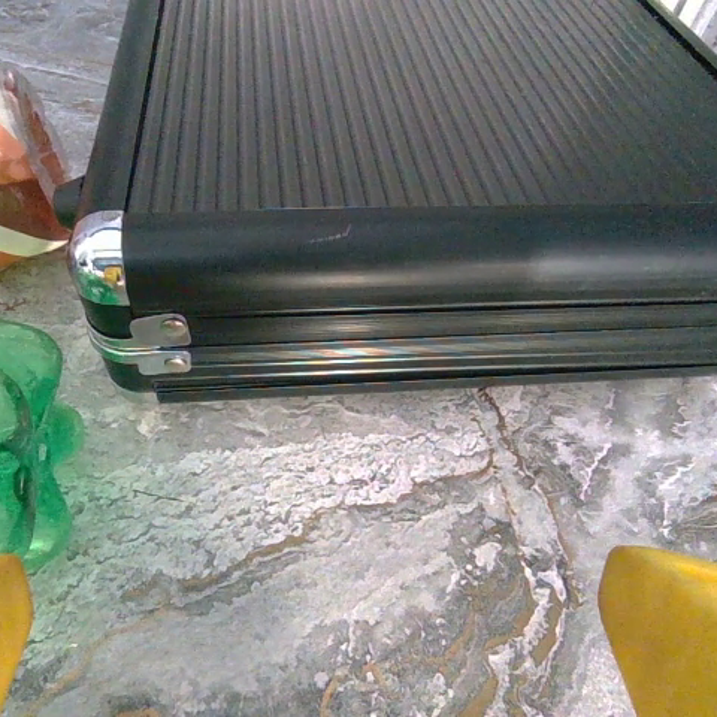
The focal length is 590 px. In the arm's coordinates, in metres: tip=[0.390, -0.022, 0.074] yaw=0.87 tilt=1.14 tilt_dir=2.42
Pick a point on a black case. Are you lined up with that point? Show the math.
Black case: pixel (427, 135)
Where the gripper would land if it went straight down: (305, 663)
Error right in the image ~ 0.031 m
Error up in the image ~ 0.112 m
Image right, in the arm's axes = (cos(yaw), sin(yaw)) = (cos(0.87), sin(0.87)) = (0.645, 0.764)
Image up, in the arm's axes = (-sin(yaw), cos(yaw)) = (-0.764, 0.645)
Move = error right * image right + error up * image up = 0.031 * (0.645, 0.764) + 0.112 * (-0.764, 0.645) = (-0.066, 0.096) m
Goal = tip + move = (0.390, -0.022) + (-0.066, 0.096) = (0.324, 0.074) m
Distance to move = sqrt((-0.066)**2 + 0.096**2) = 0.116 m
Lined up (within 0.02 m)? 0.116 >= 0.02, so no
